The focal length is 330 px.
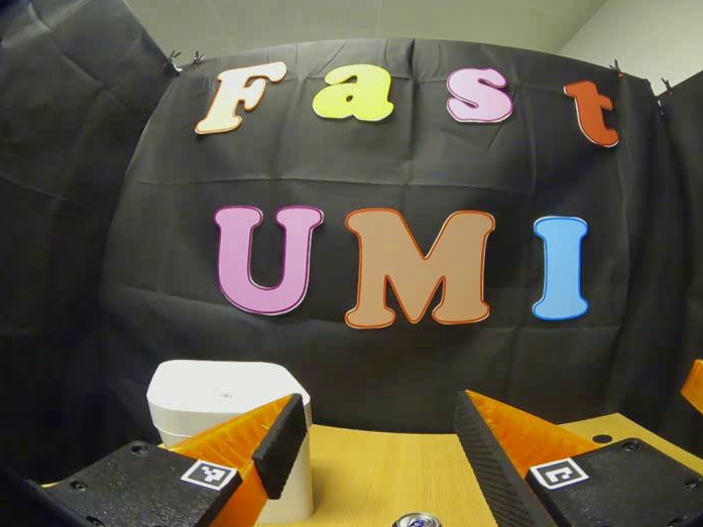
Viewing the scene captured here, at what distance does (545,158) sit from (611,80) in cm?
45.6

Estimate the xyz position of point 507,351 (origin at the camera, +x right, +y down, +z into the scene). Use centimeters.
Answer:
(35.5, 23.7, 64.9)

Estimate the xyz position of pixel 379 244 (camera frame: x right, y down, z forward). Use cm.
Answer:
(6.0, -4.6, 68.1)

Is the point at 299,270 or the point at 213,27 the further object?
the point at 213,27

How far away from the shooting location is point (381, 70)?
749 millimetres

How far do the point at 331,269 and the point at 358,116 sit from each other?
45.3 cm

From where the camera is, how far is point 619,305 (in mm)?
558

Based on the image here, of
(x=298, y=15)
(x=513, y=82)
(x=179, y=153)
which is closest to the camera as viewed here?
(x=513, y=82)

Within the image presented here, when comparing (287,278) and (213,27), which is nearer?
(287,278)

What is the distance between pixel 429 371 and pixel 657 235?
69.1cm

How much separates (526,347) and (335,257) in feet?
1.649

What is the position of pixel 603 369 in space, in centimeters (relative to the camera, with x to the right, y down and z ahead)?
(61.8, 32.0, 57.2)

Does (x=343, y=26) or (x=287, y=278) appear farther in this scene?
(x=343, y=26)

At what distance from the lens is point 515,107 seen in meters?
0.643

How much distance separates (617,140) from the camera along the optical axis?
21.74 inches

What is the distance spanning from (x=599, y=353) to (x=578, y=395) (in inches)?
5.48

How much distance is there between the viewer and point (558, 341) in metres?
0.607

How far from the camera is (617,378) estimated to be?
0.556 meters

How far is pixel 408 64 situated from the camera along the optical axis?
738 mm

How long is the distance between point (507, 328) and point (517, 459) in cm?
65.1

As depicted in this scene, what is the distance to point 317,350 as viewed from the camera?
72.8 centimetres

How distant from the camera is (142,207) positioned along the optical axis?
0.821 metres

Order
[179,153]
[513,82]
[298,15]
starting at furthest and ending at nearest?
[298,15], [179,153], [513,82]
